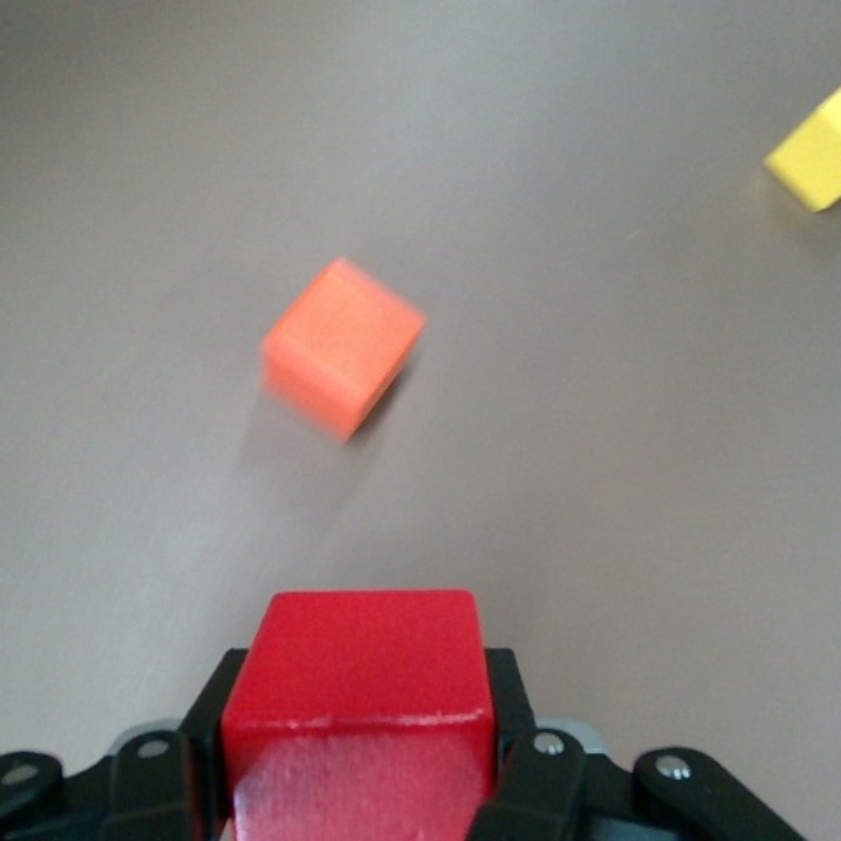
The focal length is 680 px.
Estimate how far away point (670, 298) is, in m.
0.383
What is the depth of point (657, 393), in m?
0.362
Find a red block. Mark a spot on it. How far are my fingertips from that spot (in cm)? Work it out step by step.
Where the fingertips would meet: pixel (367, 684), depth ≈ 16.4 cm
Red block: pixel (360, 717), depth ≈ 12.4 cm
Ahead = object depth - fingertip depth = 12.4 - 16.4 = -4.0 cm
Right of the fingertips ≈ 0.1 cm
Down from the fingertips ≈ -0.9 cm
Distance = √(ahead² + right² + down²) = √((-4.0)² + 0.1² + (-0.9)²) = 4.1 cm
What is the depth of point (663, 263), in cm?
39.0
